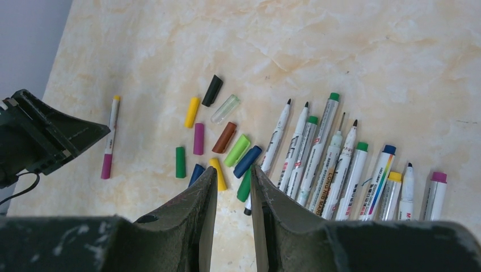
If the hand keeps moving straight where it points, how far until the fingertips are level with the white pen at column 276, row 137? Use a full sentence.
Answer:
Measured along the approach axis, the fingertips are short of the white pen at column 276, row 137 by 0.090 m.
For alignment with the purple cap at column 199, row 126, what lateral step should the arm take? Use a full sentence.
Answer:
The sideways correction needed to align the end effector with the purple cap at column 199, row 126 is 0.049 m left.
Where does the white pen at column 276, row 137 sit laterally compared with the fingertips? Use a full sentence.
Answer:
The side offset from the fingertips to the white pen at column 276, row 137 works out to 0.043 m right.
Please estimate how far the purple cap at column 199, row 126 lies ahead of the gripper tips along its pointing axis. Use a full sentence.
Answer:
The axial distance from the jaws to the purple cap at column 199, row 126 is 0.136 m.
